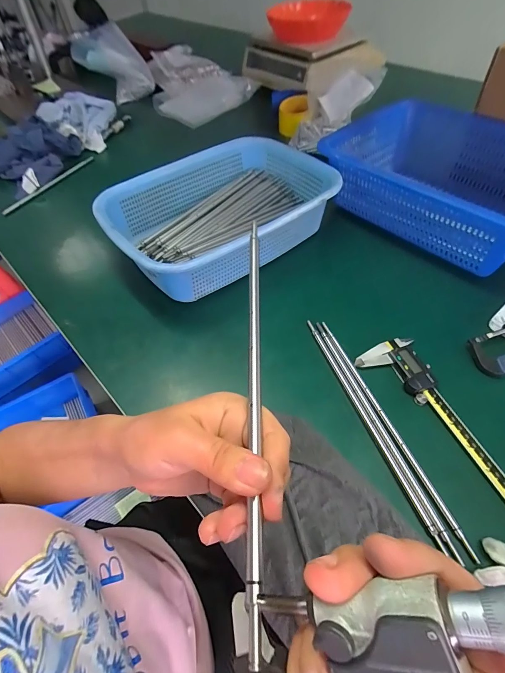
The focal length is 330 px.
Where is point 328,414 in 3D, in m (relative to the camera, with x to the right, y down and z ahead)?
(0.083, 0.088, 0.367)

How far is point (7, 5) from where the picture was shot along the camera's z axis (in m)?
0.811

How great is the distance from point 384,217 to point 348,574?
55.0 centimetres

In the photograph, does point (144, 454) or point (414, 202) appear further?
point (414, 202)

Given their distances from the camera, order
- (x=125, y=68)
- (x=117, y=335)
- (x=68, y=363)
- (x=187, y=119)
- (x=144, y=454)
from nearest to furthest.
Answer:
(x=144, y=454) → (x=117, y=335) → (x=125, y=68) → (x=187, y=119) → (x=68, y=363)

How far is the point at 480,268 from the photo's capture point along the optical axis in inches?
18.51

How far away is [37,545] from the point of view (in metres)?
0.198

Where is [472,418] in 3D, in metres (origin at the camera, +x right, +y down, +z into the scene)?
(0.269, 0.102, 0.411)

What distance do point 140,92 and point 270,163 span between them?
511 millimetres

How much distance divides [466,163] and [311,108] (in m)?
0.351

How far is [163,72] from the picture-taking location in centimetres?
84.0

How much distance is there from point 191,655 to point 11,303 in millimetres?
1168

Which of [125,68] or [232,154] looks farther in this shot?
[125,68]

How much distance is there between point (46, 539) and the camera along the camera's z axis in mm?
205

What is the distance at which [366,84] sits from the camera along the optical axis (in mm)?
693

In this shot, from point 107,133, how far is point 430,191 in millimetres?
702

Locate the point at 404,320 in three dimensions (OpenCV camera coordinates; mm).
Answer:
(215, -22, 476)

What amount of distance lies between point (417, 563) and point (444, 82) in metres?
1.129

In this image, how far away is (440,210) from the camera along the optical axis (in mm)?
446

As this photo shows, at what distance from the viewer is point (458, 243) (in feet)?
1.543

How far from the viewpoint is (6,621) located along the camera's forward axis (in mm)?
159

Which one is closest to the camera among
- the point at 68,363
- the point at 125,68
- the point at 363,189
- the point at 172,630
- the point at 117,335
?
the point at 172,630

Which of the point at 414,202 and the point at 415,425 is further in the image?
the point at 414,202
